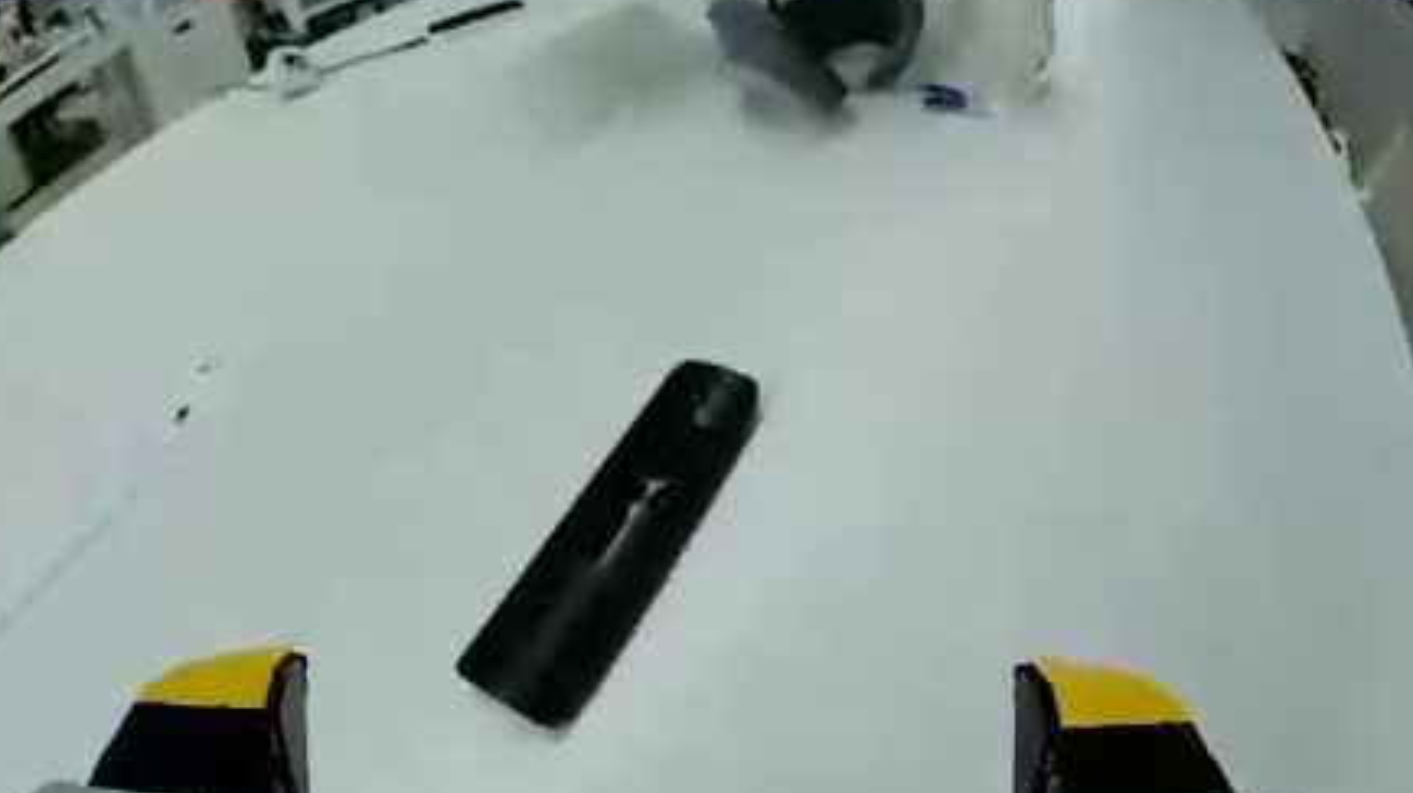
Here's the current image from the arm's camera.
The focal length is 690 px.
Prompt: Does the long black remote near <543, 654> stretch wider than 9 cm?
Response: No

